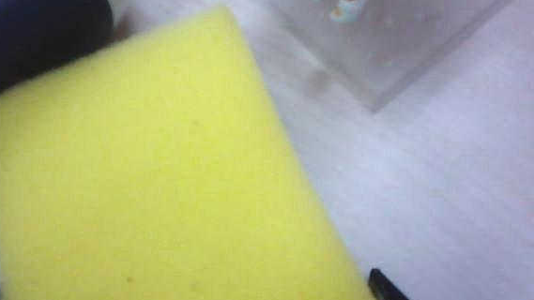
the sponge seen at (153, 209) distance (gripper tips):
0.020 m
